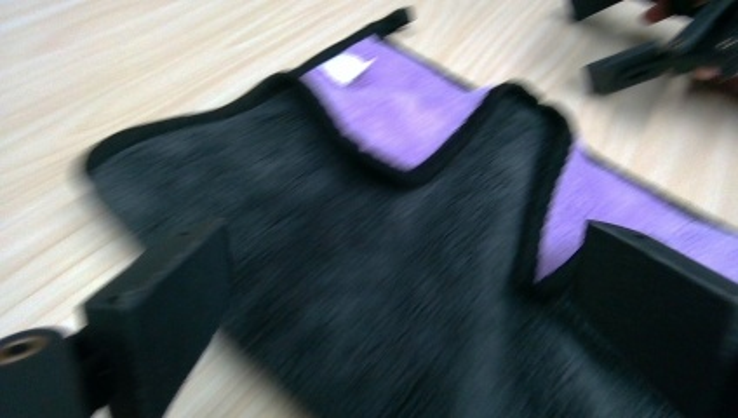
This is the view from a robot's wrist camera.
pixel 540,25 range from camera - 0.298 meters
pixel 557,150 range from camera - 0.194 meters
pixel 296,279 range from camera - 0.144 meters
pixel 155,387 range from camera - 0.063 meters
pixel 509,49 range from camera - 0.272 meters
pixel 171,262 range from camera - 0.068 meters
